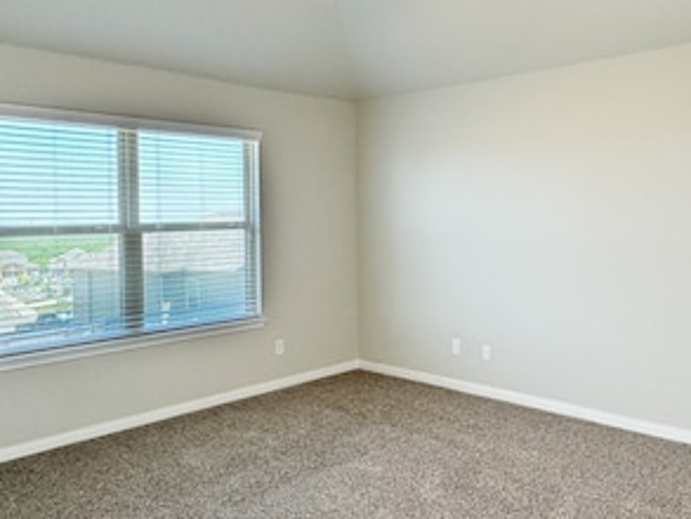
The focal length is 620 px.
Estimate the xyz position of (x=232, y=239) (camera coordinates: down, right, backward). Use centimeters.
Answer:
(-18, -81, -521)

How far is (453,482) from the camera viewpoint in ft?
11.1

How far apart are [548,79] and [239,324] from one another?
2.99 m

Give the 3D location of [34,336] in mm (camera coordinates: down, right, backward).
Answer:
(441, -1805, -4409)

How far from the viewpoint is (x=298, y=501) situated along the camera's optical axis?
3.38 metres

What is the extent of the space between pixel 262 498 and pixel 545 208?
2570 mm

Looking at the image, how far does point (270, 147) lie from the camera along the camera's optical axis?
5.30 meters

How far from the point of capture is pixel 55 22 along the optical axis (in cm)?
404

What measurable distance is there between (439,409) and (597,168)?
208cm

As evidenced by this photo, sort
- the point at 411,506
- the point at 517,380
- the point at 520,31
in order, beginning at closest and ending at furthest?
the point at 411,506, the point at 520,31, the point at 517,380

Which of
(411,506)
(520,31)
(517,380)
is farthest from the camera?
(517,380)

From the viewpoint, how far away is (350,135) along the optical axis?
18.9 feet

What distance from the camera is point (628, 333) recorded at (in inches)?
152

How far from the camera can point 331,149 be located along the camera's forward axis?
5.66 meters

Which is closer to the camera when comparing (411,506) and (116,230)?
(411,506)

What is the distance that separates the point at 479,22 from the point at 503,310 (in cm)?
213

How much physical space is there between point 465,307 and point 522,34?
2.17m

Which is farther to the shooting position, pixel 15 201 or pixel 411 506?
pixel 15 201

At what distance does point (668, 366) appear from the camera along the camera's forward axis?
144 inches

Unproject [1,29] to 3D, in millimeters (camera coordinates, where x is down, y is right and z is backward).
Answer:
(-1331, -1872, -4026)

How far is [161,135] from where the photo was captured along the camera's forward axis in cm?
479

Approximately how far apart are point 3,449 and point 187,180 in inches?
77.8
